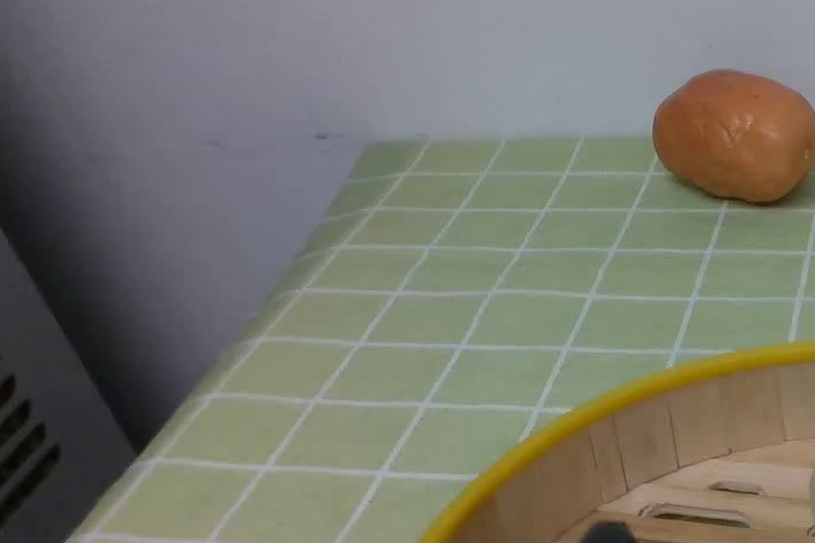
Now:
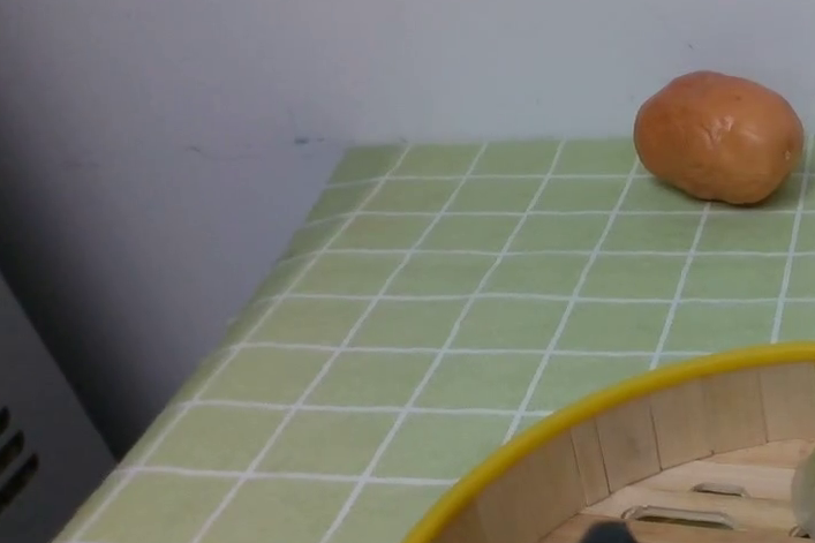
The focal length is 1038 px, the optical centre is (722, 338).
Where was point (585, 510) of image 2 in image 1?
[602, 507]
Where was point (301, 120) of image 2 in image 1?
[321, 115]
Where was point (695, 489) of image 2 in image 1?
[713, 487]
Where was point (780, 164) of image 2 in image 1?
[799, 162]
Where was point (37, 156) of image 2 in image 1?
[59, 149]
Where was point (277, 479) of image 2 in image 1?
[296, 472]
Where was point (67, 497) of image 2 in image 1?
[86, 488]
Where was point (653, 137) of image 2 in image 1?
[672, 135]
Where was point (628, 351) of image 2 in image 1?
[646, 348]
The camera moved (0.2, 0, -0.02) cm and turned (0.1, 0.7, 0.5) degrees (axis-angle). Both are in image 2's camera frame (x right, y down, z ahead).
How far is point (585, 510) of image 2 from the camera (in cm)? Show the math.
In image 1: (602, 507)
Lens distortion: small
With the camera's turn undone = (602, 507) rotated by (-0.1, -0.7, -0.5) degrees = (591, 510)
Shift in x = 591 − 585 = 6 px, too small to triangulate
Estimated depth ≈ 33.9 cm
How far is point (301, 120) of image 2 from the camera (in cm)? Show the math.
In image 1: (321, 115)
Lens distortion: small
With the camera's turn undone = (321, 115) rotated by (-0.1, -0.7, -0.5) degrees = (305, 119)
Shift in x = 305 − 301 = 4 px, too small to triangulate
Estimated depth ≈ 57.5 cm
